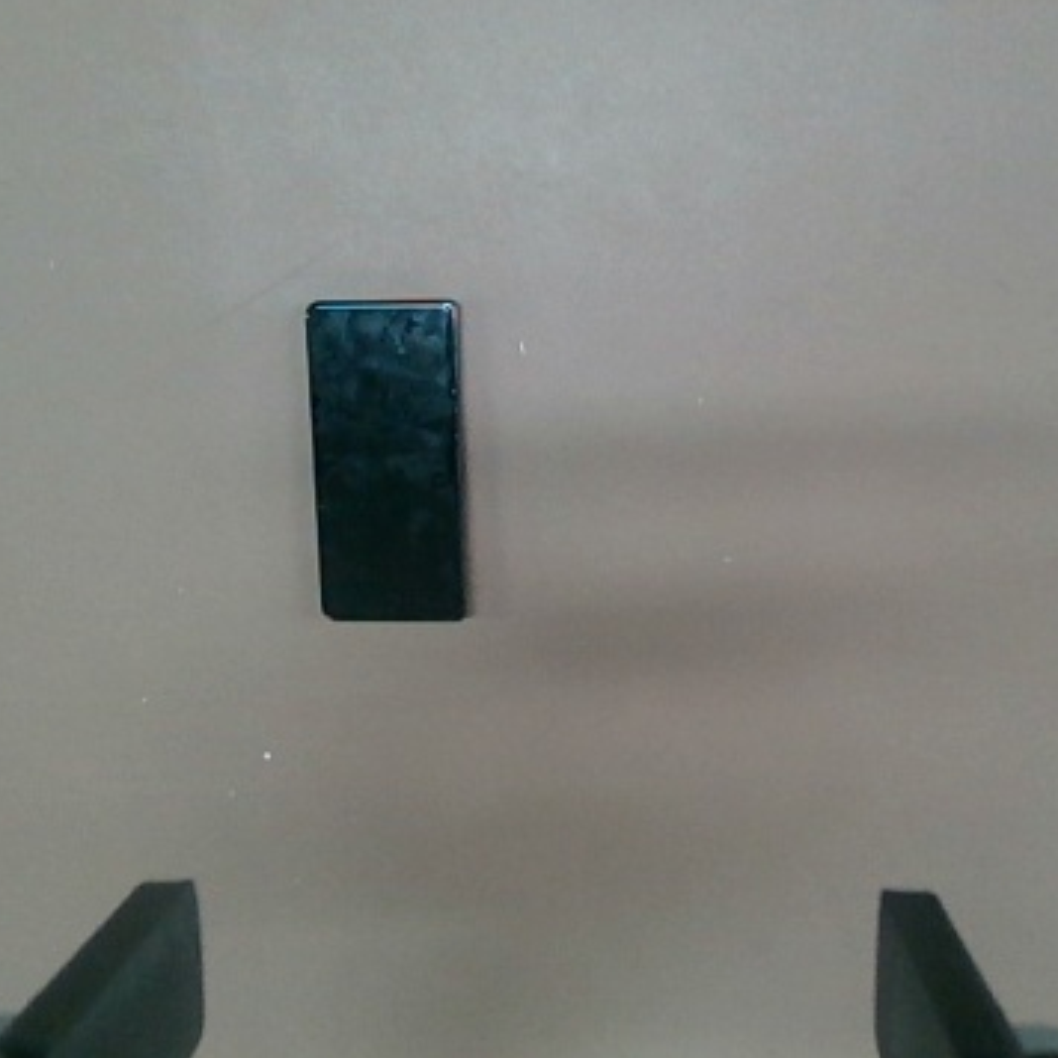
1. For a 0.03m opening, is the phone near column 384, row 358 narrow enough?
No
